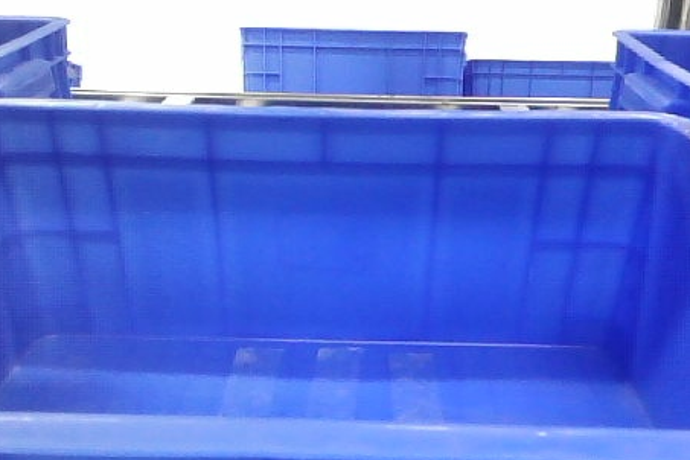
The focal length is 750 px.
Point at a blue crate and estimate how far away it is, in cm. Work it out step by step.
Pixel: (287, 60)
Opposite edges: (242, 59), (464, 64)
Size in the image = √((464 − 242)² + (64 − 59)²) = 222 px
True size ≈ 42.6 cm
Depth = focal length × true size ÷ size in the image = 750 × 42.6 ÷ 222 = 143.9 cm
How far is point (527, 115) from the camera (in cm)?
44.7
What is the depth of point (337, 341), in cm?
51.8
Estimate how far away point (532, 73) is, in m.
1.784
